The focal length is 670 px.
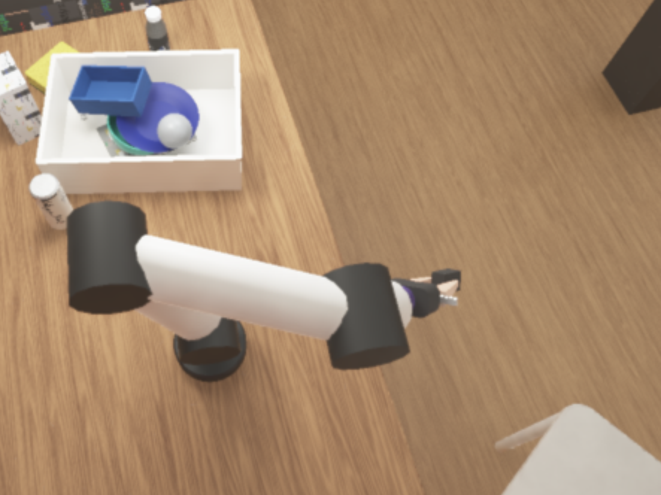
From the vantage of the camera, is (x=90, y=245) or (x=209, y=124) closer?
(x=90, y=245)

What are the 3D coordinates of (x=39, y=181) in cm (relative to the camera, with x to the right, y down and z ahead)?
(-52.3, -11.8, 113.9)

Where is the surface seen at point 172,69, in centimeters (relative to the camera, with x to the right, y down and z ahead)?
(-33.0, -37.2, 134.4)

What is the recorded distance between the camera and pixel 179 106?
4.316ft

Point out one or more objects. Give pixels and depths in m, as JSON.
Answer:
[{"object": "bottle", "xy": [157, 32], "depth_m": 1.349}, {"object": "ball", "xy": [175, 130], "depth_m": 1.215}, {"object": "tray", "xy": [111, 87], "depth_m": 1.284}, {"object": "box", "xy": [11, 97], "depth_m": 1.196}]

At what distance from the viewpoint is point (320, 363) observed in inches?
47.16

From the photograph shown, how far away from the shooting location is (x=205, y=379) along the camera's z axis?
3.740 ft

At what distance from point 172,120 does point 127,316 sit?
37.6cm

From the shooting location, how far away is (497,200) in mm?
2129

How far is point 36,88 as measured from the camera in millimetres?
1376

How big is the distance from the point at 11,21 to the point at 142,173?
0.749 metres

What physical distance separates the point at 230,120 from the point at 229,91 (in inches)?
2.96

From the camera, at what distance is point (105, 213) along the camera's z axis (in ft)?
2.464

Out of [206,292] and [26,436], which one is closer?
[206,292]

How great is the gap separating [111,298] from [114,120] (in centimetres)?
65.1

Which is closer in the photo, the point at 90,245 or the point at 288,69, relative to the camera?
the point at 90,245

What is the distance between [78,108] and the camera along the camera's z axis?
4.091 ft

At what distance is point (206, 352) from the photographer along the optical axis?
3.371ft
